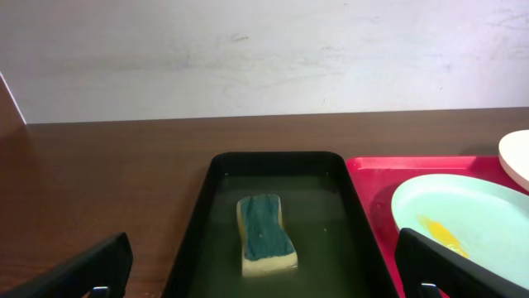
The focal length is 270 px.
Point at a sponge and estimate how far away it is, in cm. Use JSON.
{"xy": [269, 252], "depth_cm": 25.8}
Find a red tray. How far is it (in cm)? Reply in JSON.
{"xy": [378, 173], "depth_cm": 41.2}
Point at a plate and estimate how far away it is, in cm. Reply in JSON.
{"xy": [465, 211], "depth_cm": 33.2}
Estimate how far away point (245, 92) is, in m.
0.600
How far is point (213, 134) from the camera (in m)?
0.551
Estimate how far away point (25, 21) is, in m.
0.521
